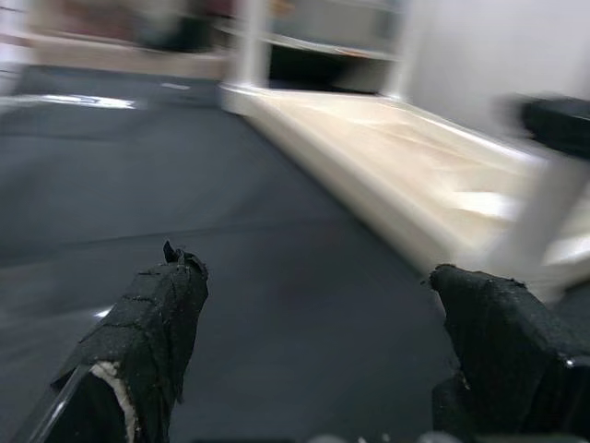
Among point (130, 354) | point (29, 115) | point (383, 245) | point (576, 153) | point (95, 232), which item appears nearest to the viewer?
point (130, 354)

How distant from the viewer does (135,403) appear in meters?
0.064

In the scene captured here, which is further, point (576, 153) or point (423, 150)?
point (423, 150)

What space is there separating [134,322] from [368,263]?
0.774ft

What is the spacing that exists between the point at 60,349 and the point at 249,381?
90mm

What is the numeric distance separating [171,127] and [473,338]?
17.45 inches

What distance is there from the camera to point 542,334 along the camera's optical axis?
6.6 cm

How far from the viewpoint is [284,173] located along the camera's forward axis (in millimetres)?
405

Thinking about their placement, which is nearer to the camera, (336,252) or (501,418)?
(501,418)

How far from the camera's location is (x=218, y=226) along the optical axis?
0.293 m

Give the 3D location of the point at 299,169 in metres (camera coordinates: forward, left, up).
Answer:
(0.423, -0.001, 0.057)

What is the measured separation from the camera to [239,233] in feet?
0.955

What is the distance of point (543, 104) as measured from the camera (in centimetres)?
17.8

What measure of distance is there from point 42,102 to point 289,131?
0.297m

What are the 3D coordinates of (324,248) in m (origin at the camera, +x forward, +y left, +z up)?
(0.294, -0.021, -0.022)

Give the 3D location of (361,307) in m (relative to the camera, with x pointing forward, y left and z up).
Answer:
(0.242, -0.041, -0.056)

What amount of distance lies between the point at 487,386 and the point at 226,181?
0.314 metres

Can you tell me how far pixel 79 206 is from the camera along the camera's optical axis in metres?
0.281

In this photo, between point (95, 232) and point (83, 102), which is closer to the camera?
point (95, 232)

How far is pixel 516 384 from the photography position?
0.228 ft

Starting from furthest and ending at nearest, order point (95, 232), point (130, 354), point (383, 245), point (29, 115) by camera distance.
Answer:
point (29, 115), point (383, 245), point (95, 232), point (130, 354)

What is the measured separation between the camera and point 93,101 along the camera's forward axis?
19.12 inches
